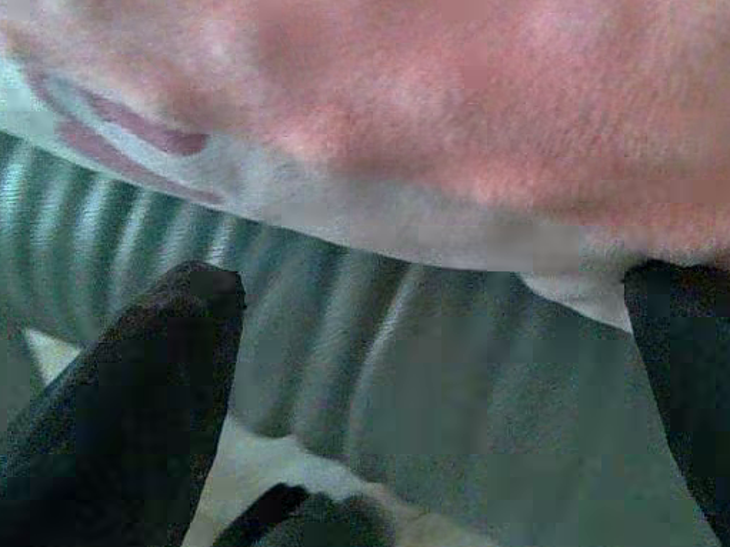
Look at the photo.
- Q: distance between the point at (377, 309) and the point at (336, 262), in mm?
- 16 millimetres.
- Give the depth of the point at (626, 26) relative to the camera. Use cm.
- 6 centimetres.
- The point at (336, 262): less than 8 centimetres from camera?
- No.
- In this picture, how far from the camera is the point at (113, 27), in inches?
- 3 inches.
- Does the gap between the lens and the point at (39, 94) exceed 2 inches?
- Yes.
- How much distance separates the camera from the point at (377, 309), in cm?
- 15 centimetres.
